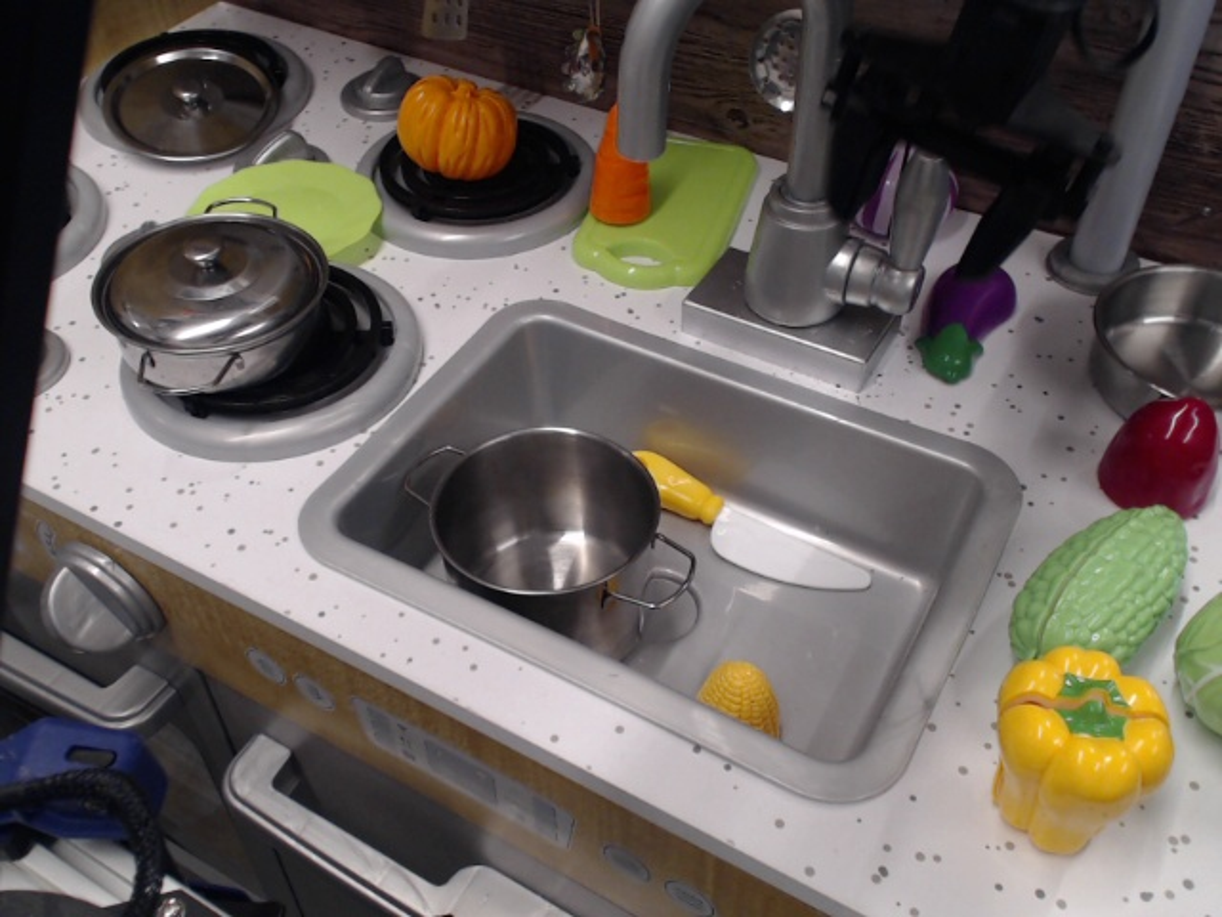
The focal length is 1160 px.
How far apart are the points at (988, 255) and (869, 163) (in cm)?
5.6
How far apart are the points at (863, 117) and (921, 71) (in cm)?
2.4
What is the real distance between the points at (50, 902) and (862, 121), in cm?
34.6
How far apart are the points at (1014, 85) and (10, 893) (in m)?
0.37
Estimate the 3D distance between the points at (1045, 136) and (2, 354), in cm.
34.0
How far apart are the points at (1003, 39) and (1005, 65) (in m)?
0.009
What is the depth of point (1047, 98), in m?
0.40
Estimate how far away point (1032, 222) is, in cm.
40.4
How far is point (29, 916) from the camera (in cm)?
26.9
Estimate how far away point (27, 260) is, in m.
0.14
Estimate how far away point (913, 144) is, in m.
0.42
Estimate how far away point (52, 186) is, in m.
0.14
